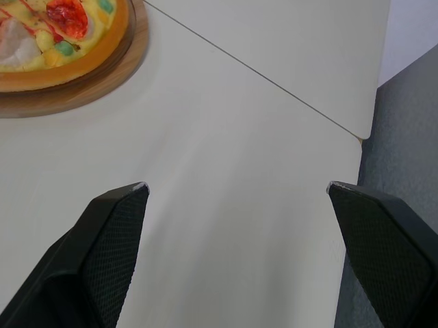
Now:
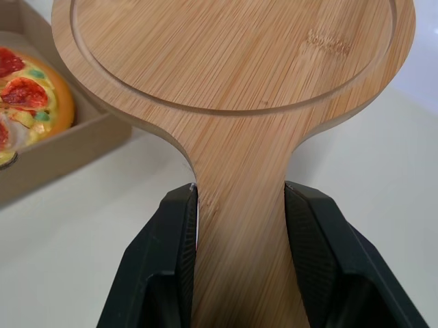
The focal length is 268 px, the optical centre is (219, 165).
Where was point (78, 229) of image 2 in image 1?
out of view
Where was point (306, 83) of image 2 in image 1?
out of view
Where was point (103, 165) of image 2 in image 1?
out of view
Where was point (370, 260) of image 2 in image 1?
on the gripper
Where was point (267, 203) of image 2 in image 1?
out of view
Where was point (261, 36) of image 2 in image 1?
out of view
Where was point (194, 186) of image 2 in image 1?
on the gripper
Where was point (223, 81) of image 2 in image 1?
out of view
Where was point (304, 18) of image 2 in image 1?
out of view
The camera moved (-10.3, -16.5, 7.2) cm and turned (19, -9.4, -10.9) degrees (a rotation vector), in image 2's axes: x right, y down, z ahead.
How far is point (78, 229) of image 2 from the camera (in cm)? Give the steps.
In image 1: out of view, so can't triangulate
Estimated depth ≈ 18.5 cm
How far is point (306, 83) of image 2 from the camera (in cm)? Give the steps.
In image 1: out of view, so can't triangulate
Estimated depth ≈ 12.1 cm
